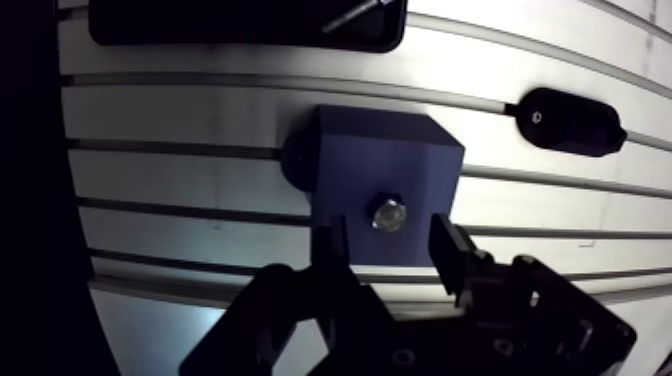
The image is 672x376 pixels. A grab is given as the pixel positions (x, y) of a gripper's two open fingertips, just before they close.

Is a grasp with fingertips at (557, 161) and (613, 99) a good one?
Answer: No

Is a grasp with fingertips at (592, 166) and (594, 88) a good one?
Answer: Yes

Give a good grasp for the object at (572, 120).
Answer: [[577, 173], [594, 84]]

